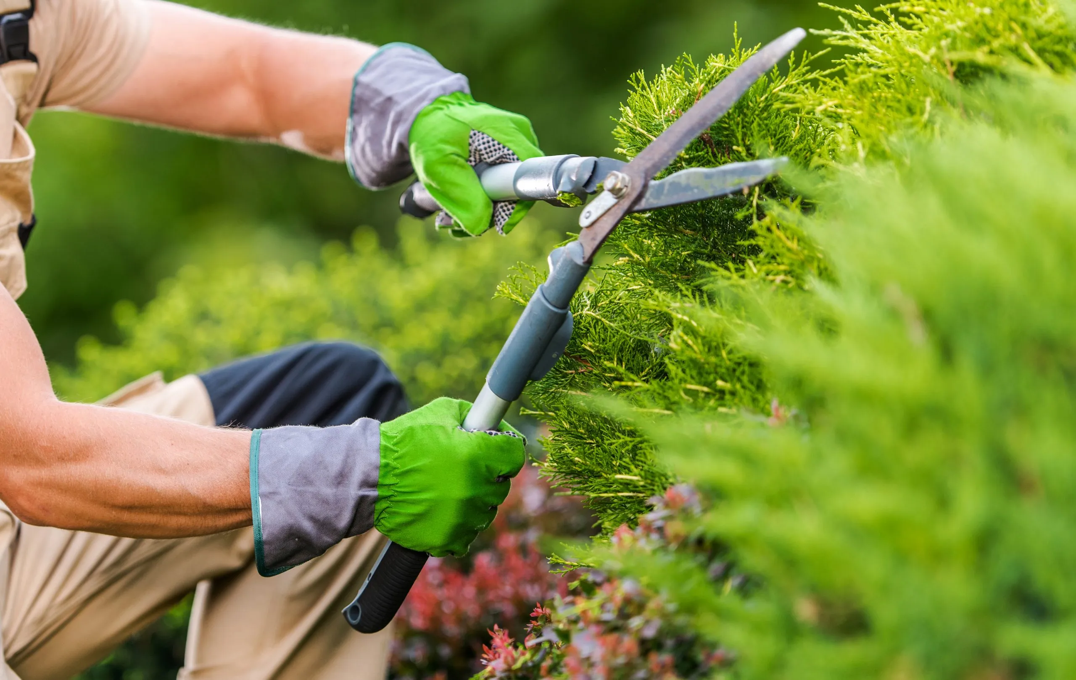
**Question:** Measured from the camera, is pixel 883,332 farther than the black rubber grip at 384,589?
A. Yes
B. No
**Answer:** B.

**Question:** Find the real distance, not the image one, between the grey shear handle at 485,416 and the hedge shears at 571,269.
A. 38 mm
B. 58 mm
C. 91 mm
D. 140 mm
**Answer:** D.

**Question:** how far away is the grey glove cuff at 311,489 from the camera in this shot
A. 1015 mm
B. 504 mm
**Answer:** A.

